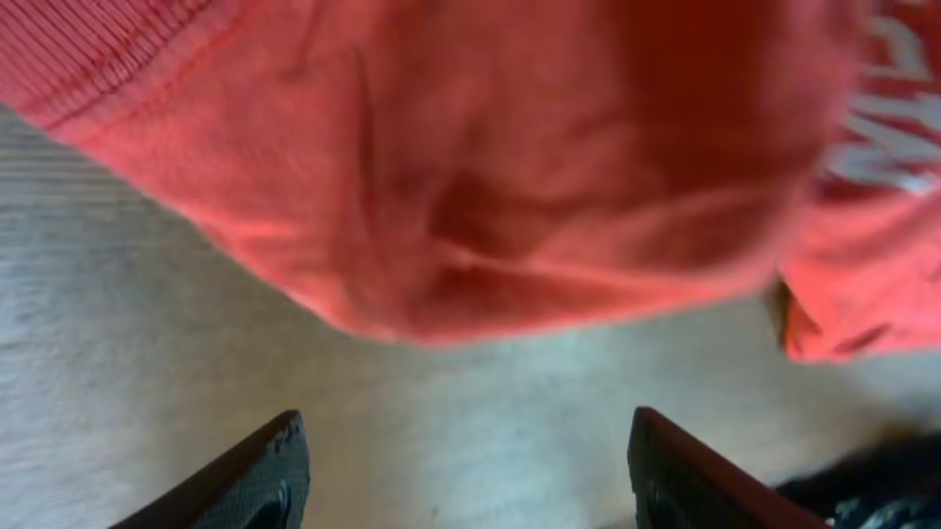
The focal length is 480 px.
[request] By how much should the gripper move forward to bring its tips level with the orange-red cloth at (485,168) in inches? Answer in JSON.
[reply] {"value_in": 1.5}
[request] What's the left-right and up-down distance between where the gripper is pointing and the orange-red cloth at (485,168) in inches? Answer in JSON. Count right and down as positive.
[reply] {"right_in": 0.2, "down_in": -1.7}
